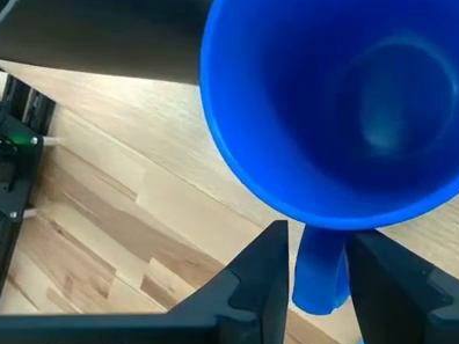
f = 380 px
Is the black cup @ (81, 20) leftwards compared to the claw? Yes.
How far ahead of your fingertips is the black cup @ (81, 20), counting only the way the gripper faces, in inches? 0.5 inches.
